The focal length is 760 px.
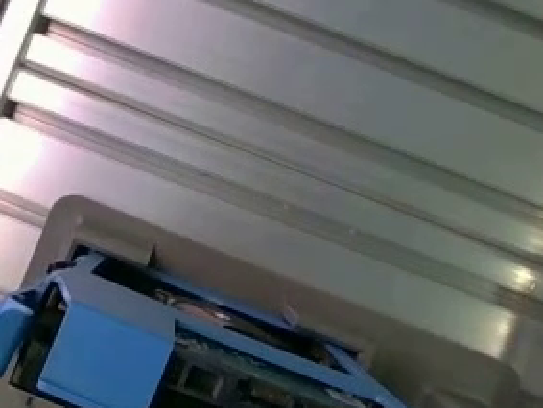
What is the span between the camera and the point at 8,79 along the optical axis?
0.322 metres

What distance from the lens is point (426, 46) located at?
0.344 metres

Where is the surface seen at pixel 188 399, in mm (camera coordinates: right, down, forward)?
(-20, 46, 181)

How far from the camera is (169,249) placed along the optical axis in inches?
12.92

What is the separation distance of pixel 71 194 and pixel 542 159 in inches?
8.26

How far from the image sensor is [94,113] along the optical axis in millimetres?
328

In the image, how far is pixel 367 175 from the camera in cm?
34.3

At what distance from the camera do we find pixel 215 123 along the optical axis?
33.5 centimetres

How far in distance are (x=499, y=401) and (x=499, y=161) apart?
0.105 m

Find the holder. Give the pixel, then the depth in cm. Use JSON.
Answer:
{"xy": [434, 362], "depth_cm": 34.4}

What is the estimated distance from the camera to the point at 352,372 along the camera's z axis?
0.254 meters

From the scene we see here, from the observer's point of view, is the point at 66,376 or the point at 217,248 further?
the point at 217,248

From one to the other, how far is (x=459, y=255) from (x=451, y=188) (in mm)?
30

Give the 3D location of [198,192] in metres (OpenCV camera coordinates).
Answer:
(-0.033, -0.005, 0.334)

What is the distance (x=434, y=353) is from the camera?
34.4cm

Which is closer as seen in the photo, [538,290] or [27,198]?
[27,198]

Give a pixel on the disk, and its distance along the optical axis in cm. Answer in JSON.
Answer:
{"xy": [231, 370], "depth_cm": 18.4}

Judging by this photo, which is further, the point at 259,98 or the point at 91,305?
the point at 259,98

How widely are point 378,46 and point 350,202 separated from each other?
2.78 inches
